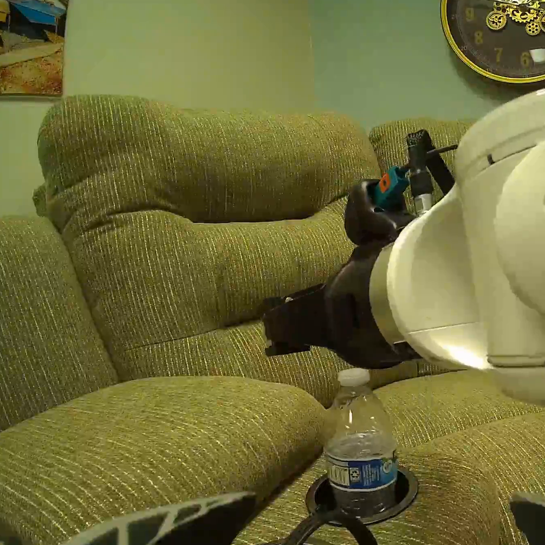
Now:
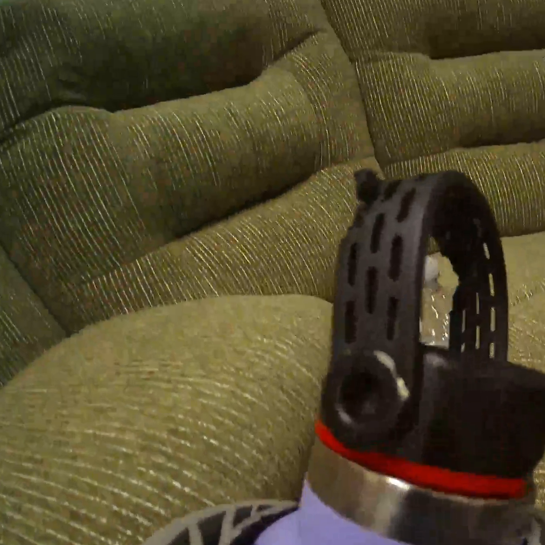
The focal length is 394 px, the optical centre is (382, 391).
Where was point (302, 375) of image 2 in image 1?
[263, 438]
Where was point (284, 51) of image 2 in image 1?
[337, 197]
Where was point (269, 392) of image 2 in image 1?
[234, 443]
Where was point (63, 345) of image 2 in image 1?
[112, 388]
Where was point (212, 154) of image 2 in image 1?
[264, 270]
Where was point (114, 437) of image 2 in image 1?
[124, 447]
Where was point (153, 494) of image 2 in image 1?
[134, 483]
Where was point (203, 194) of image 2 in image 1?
[251, 299]
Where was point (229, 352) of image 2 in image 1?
[218, 413]
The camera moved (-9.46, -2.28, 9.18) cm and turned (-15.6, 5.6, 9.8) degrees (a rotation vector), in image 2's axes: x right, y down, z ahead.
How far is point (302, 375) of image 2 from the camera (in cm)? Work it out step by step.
Same point in image 1: (263, 438)
Lens distortion: small
Corrected for the turn = (263, 438) rotated by (15.6, -5.6, -9.8) degrees = (221, 354)
Disparity in x = 221 - 302 = -81 px
Pixels from centre = 221 - 382 = -161 px
Depth = (focal length * move right - pixels from centre * move ahead) / disparity = (394 * (-9.46) - (-161) * 9.18) / (-81) = (-3727.24 - (-1477.98)) / (-81) = -2249.26 / (-81) = 27.8 cm
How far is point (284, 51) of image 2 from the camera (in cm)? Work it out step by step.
Same point in image 1: (337, 197)
Lens distortion: too large to triangulate
Estimated depth ~ 61.9 cm
